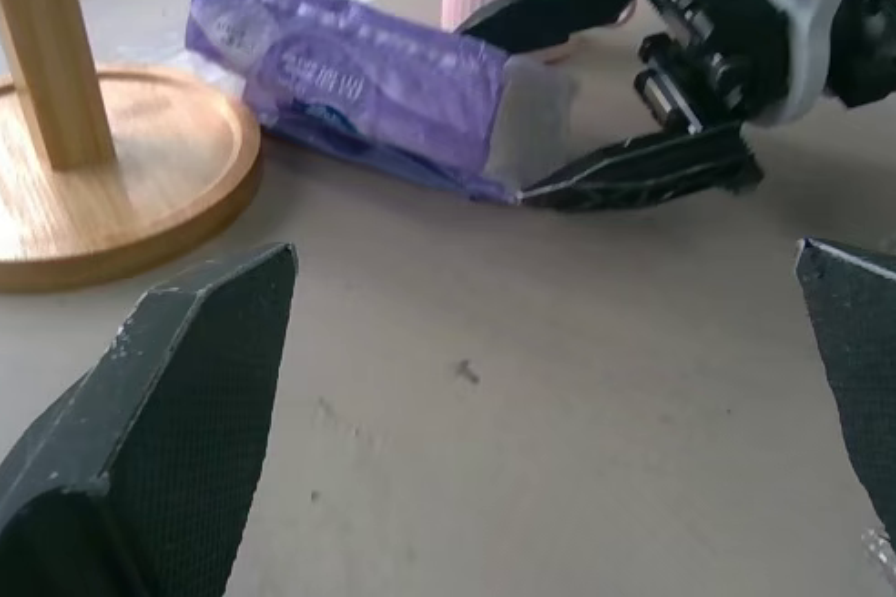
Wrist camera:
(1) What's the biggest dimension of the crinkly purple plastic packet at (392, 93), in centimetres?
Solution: 13.8 centimetres
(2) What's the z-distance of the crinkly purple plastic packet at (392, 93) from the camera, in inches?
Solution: 8.9 inches
